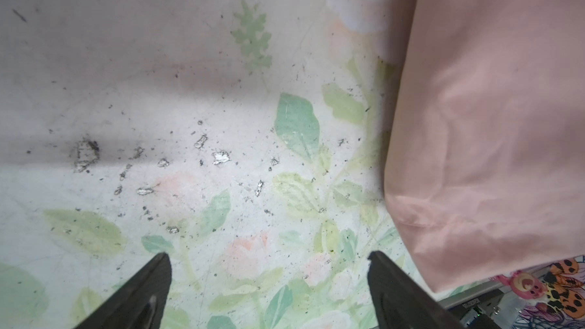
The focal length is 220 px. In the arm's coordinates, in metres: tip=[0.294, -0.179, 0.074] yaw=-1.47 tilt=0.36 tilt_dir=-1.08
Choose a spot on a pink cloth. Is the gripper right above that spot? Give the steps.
Pink cloth: pixel (487, 169)
Spot straight below the gripper: (238, 189)
Offset right in the picture ≈ 0.153 m
Offset up in the picture ≈ 0.017 m
Picture right, in the arm's axes = (cos(yaw), sin(yaw)) = (cos(-1.47), sin(-1.47)) = (0.101, -0.995)
Picture up, in the arm's axes = (-sin(yaw), cos(yaw)) = (0.995, 0.101)
Move = offset right · picture right + offset up · picture up = 0.153 · (0.101, -0.995) + 0.017 · (0.995, 0.101) = (0.032, -0.151) m
New position = tip + move = (0.294, -0.179) + (0.032, -0.151) = (0.326, -0.330) m
Length of the move = √(0.032² + (-0.151)²) = 0.154 m
Lined up (within 0.02 m)? 0.154 ≥ 0.02, so no
